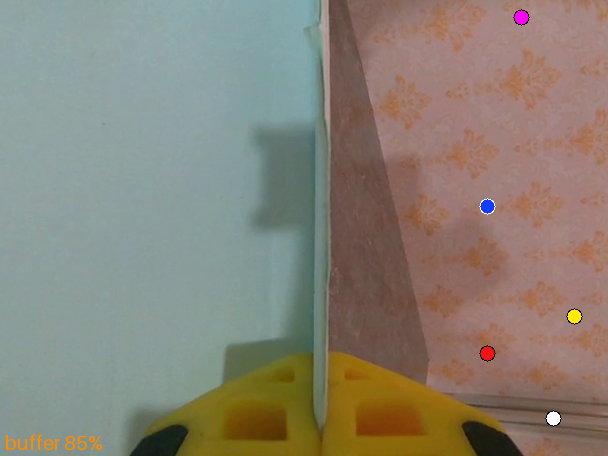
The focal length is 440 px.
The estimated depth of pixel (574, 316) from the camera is 54.7 centimetres.
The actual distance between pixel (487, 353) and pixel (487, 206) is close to 24.8 centimetres.
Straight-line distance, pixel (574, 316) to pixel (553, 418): 17.3 centimetres.
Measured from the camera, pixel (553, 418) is 61.7 centimetres away.
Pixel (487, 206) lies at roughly 50.2 centimetres from the camera.
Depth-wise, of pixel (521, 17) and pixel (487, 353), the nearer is pixel (521, 17).
